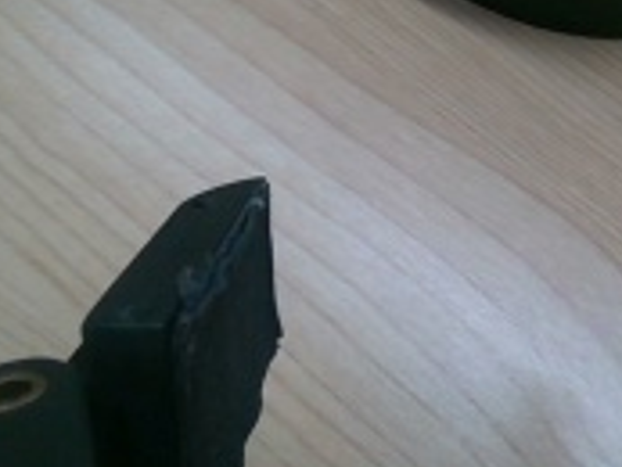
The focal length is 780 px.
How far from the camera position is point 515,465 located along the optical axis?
0.151m

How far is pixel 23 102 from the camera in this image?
19.0cm

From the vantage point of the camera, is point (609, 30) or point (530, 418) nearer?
point (530, 418)

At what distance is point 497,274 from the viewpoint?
0.165m

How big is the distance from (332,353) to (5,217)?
7.7cm

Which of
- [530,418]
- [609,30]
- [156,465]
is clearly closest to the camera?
[156,465]

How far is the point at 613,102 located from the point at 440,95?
0.041 meters

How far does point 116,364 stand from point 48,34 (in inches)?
5.70

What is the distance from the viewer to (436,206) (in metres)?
0.171

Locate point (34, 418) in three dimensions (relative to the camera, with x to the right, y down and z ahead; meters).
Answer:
(-0.022, 0.015, 0.068)

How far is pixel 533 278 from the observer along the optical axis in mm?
163

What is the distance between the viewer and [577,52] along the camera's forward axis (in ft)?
0.594

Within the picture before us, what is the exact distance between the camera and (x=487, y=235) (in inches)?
6.60

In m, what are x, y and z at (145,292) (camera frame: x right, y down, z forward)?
(-0.015, 0.005, 0.076)

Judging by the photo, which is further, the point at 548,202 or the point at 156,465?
the point at 548,202

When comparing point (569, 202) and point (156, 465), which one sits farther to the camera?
point (569, 202)

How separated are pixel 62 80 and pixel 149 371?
0.136m

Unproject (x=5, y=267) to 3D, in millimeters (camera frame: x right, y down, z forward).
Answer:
(-63, 7, 176)

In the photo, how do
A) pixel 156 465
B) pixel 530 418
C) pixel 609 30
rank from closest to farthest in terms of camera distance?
pixel 156 465 → pixel 530 418 → pixel 609 30

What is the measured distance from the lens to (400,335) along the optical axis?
16.2 cm

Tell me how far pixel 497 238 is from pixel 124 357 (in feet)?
0.367

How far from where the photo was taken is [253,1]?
0.636 ft

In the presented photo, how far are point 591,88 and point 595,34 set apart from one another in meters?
0.014
